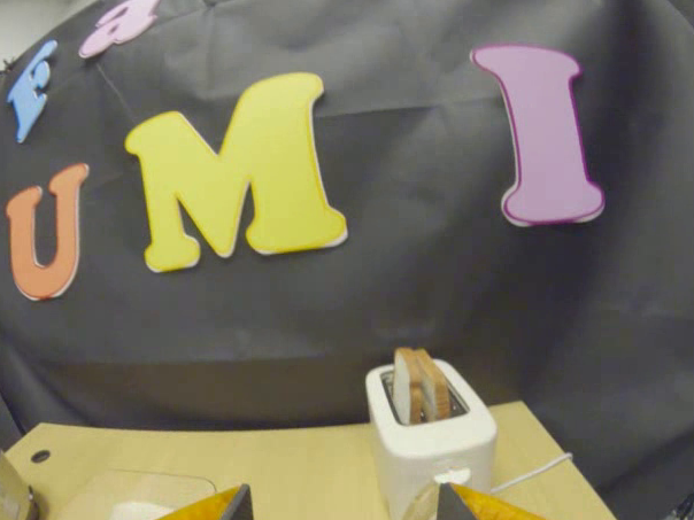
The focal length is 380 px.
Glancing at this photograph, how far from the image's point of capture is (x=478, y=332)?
20.71 inches

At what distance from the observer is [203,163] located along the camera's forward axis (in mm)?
548

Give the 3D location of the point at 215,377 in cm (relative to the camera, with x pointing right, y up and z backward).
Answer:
(-22.6, -21.7, -58.8)

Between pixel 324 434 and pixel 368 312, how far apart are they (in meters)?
0.259

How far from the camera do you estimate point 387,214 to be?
1.660ft

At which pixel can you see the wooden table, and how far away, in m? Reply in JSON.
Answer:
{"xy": [298, 457], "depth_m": 0.509}

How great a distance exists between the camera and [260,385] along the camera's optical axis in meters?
0.582

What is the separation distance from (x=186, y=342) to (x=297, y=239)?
0.277m

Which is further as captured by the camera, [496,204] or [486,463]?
[496,204]

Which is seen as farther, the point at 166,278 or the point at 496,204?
the point at 166,278

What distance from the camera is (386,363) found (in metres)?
0.545

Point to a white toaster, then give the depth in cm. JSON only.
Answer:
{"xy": [430, 440], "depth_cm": 30.7}

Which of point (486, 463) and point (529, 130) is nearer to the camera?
point (486, 463)

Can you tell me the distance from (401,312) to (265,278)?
8.07 inches

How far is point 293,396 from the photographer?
582 mm

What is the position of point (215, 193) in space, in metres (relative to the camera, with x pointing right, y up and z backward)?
(-0.195, 0.124, -0.550)

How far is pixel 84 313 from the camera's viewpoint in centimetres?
62.7

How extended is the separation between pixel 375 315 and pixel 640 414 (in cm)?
48.7

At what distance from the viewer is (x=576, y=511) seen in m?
0.287
